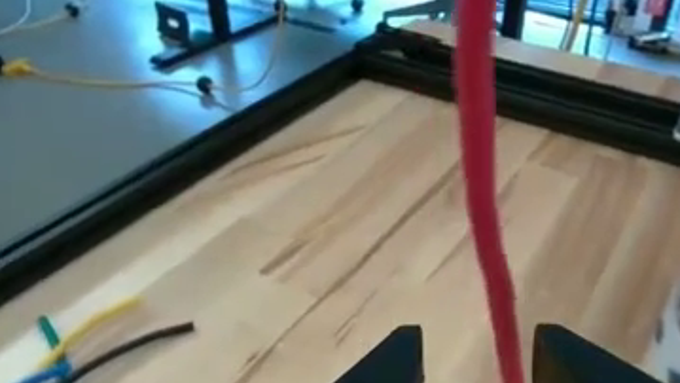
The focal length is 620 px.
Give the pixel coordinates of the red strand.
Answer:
(485, 190)

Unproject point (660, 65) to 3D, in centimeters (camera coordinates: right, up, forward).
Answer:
(137.5, 54.4, 254.7)

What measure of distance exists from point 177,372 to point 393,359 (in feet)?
0.784

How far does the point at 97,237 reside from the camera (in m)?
0.386

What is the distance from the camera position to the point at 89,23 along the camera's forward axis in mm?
3173

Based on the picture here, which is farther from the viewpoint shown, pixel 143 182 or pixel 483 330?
pixel 143 182

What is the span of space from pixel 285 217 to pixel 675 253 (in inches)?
9.86

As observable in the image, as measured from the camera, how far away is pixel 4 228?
5.980 feet

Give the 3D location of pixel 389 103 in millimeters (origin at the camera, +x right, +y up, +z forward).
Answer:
(44, 76, 543)

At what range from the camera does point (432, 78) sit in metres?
0.552

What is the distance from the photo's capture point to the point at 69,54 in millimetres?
2861

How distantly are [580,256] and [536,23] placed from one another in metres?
2.930

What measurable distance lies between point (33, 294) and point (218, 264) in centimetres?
9.9

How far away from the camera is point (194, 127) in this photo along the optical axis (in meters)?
2.283

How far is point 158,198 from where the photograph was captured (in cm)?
41.7

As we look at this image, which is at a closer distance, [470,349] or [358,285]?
[470,349]

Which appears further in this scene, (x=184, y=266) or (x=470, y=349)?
(x=184, y=266)

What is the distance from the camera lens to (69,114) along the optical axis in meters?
2.395
